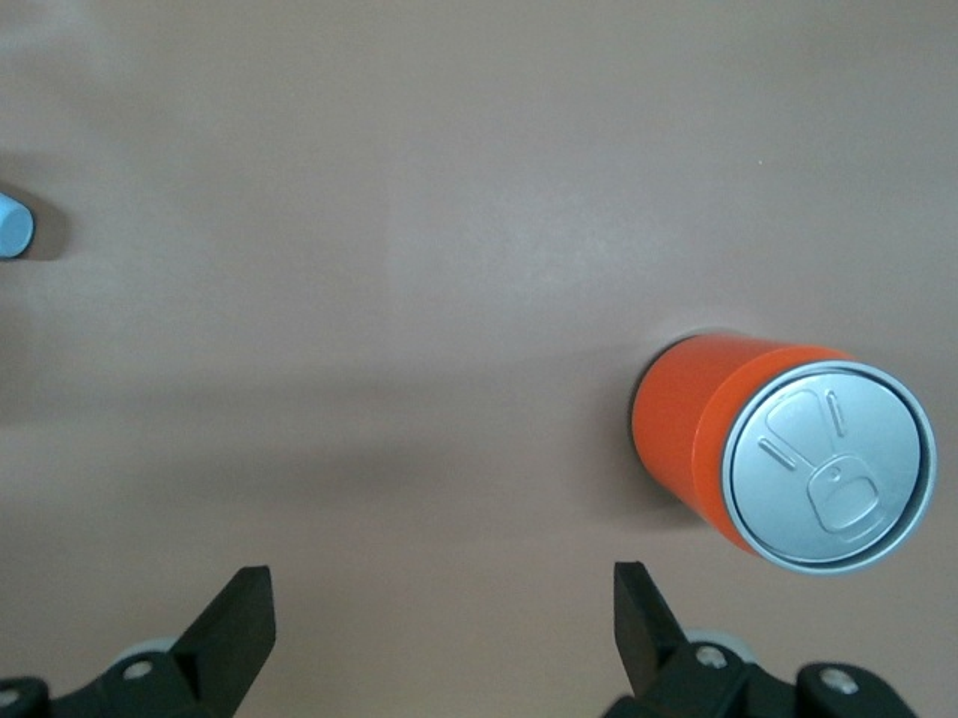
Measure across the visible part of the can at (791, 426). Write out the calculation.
Physical size ≈ 16.4 cm
Endpoints: (736, 543), (829, 349)
Size in pixels = √((829 - 736)² + (543 - 349)²) = 215 px
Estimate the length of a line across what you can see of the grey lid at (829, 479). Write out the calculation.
Physical size ≈ 16.3 cm
Endpoints: (829, 362), (829, 572)
Size in pixels = 572 - 362 = 210 px
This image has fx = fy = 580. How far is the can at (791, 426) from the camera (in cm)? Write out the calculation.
Distance from the camera = focal length · physical size / size in pixels = 580 · 16.4 / 215 = 44.2 cm
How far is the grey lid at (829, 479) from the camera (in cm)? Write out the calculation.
Distance from the camera = focal length · physical size / size in pixels = 580 · 16.3 / 210 = 45.0 cm
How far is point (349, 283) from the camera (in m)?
0.60
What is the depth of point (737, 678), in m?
0.10
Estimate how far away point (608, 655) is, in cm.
65.5
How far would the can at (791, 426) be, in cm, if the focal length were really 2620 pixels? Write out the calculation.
Distance from the camera = focal length · physical size / size in pixels = 2620 · 16.4 / 215 = 199.9 cm
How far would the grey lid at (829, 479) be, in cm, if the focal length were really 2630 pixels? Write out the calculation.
Distance from the camera = focal length · physical size / size in pixels = 2630 · 16.3 / 210 = 204.1 cm
